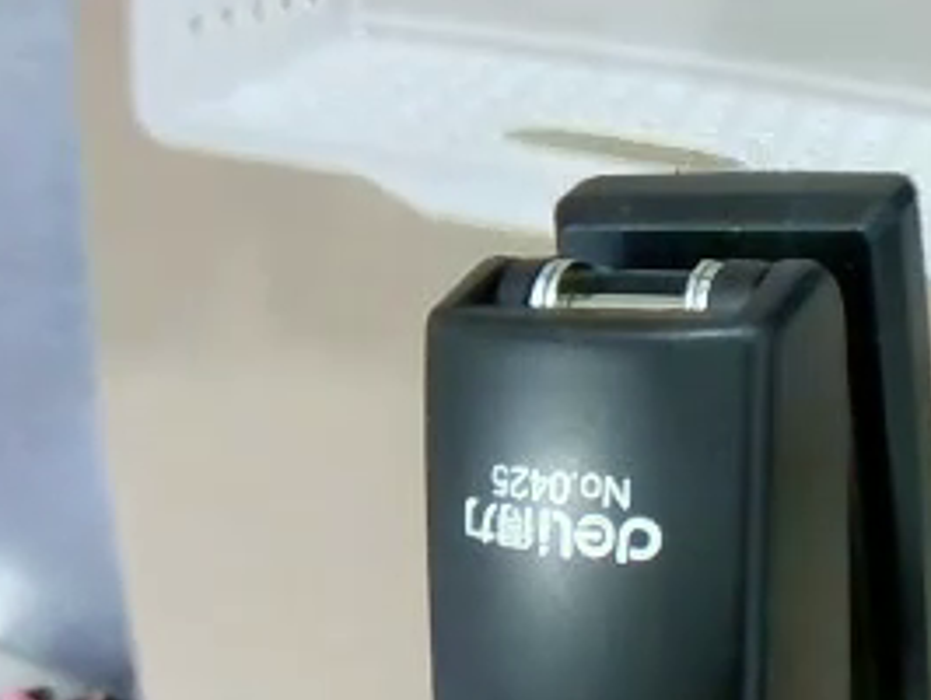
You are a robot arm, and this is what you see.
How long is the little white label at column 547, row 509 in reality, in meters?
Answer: 0.014 m
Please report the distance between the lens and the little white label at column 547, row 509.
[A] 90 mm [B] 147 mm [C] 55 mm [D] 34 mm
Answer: A
